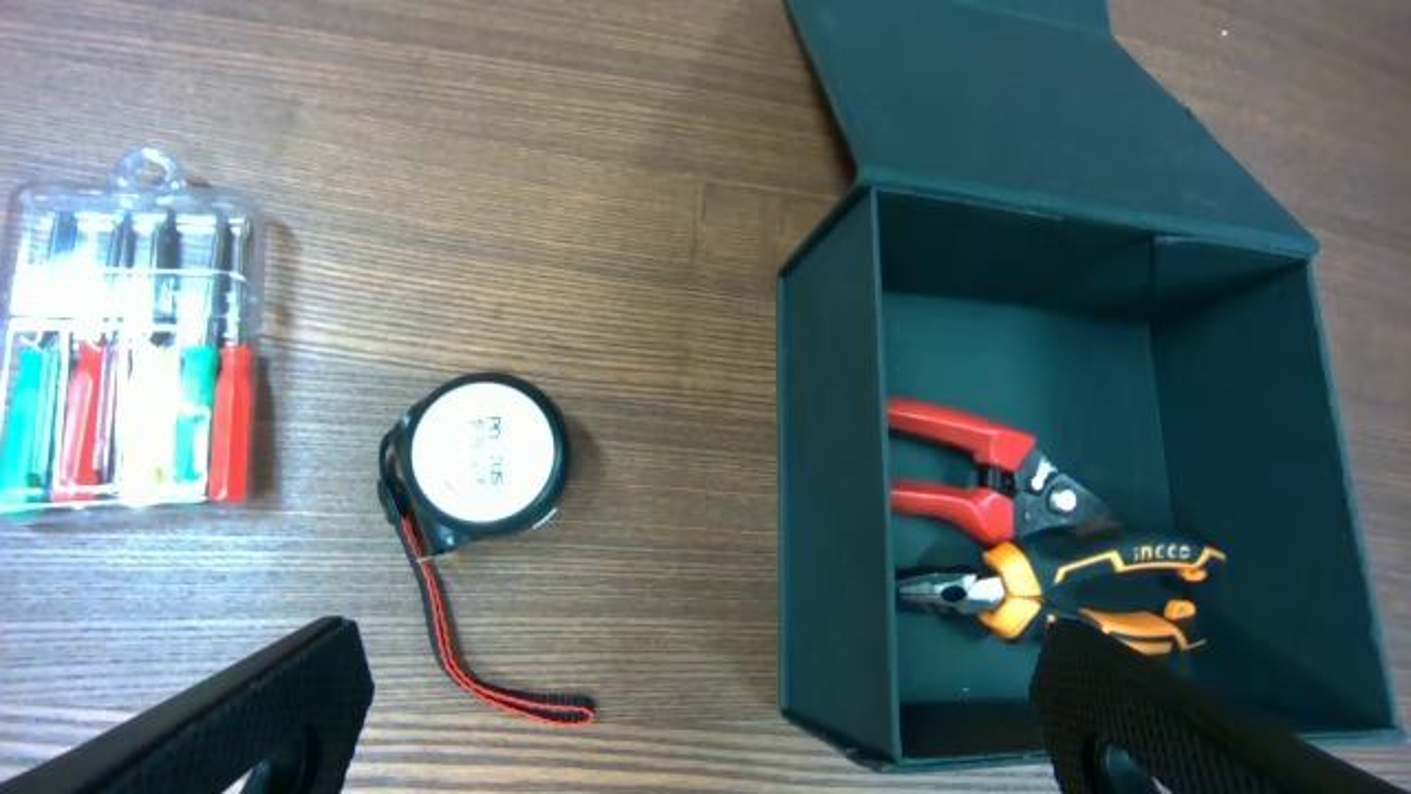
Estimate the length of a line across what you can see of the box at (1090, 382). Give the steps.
Actual size ≈ 21.1 cm
Endpoints: (779, 385), (1330, 381)
Size in the image = √((1330 − 779)² + (385 − 381)²) = 551 px
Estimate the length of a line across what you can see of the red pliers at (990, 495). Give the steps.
Actual size ≈ 4.8 cm
Endpoints: (976, 538), (1012, 429)
Size in the image = √((1012 − 976)² + (538 − 429)²) = 115 px
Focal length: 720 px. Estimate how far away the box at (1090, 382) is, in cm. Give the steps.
Distance = focal length × actual size / size in the image = 720 × 21.1 / 551 = 27.6 cm
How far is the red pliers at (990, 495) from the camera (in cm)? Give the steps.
Distance = focal length × actual size / size in the image = 720 × 4.8 / 115 = 30.1 cm
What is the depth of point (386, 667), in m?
0.239
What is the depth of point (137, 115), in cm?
25.8
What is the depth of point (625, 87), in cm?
31.1
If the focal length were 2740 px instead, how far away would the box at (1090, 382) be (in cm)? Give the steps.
Distance = focal length × actual size / size in the image = 2740 × 21.1 / 551 = 104.9 cm
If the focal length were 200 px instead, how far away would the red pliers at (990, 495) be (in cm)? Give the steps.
Distance = focal length × actual size / size in the image = 200 × 4.8 / 115 = 8.3 cm
